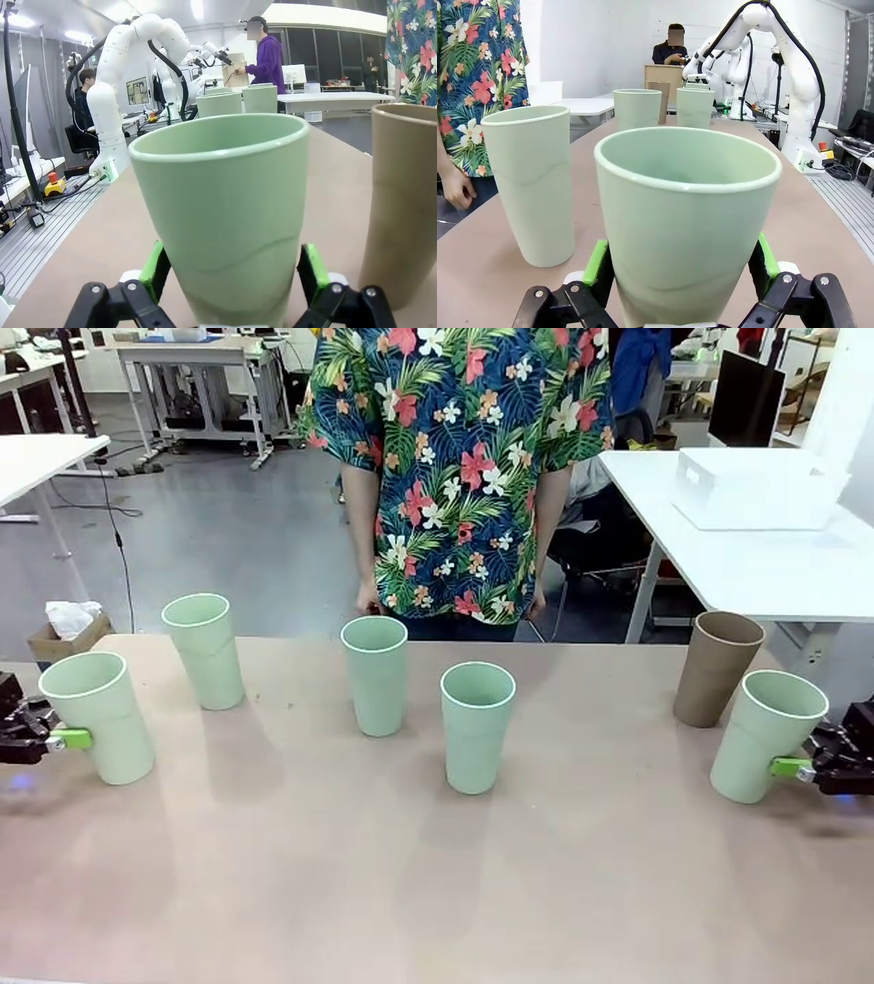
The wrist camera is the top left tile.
[request] how about the spot at (268, 42), is it farther than 500 cm from the camera
[reply] No
[request] Of the spot at (83, 140) and the spot at (301, 59), which is a longer way from the camera?
[reply] The spot at (301, 59)
[request] the depth at the spot at (240, 76), in cm?
[reply] Around 243 cm
